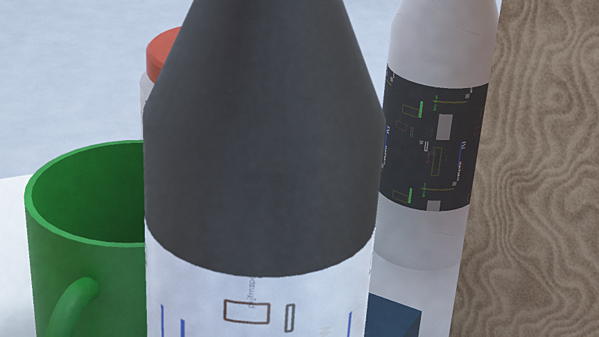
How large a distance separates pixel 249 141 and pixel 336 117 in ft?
0.087

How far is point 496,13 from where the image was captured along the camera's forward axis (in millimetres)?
514

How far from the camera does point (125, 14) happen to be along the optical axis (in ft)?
9.373

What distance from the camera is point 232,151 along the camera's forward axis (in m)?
0.275

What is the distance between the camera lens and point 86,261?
0.381 meters

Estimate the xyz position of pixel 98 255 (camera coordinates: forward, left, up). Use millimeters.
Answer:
(379, 78, -34)

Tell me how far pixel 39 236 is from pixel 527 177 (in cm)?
20.5

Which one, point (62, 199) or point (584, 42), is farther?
point (62, 199)

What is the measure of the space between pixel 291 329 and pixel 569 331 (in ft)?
0.579

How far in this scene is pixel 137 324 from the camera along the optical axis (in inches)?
15.50

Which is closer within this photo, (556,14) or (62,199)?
(556,14)

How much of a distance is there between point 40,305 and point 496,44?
0.221 metres

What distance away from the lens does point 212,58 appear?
0.276 m

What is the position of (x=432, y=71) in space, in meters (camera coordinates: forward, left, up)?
(0.511, -0.070, 0.050)

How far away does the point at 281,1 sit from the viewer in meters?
0.271

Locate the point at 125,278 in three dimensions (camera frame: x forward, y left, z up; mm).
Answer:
(383, 68, -43)

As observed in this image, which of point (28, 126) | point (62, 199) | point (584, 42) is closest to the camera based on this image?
point (584, 42)

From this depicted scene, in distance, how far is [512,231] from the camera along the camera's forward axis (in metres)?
0.437

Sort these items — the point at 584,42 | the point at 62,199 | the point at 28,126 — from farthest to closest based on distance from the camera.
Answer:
the point at 28,126, the point at 62,199, the point at 584,42

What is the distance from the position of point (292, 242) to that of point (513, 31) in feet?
0.551

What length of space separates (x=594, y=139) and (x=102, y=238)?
0.758 feet

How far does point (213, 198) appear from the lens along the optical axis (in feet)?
0.923

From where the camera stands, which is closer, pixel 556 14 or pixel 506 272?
pixel 556 14
